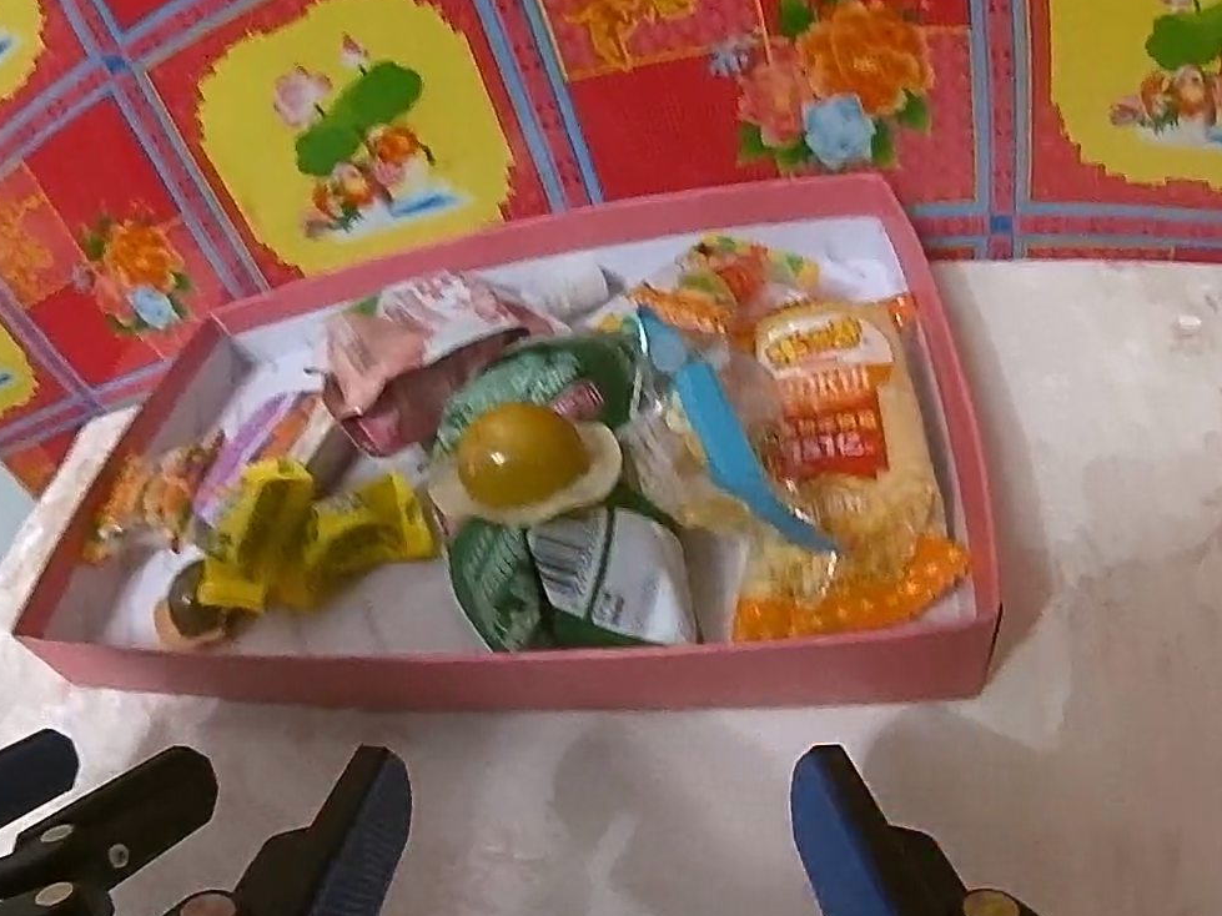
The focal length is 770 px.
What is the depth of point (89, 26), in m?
0.184
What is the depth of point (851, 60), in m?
0.190
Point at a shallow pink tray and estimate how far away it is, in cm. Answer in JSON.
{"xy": [918, 660], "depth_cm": 13.0}
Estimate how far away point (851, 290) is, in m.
0.229
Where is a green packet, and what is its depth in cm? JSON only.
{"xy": [599, 575], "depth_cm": 15.2}
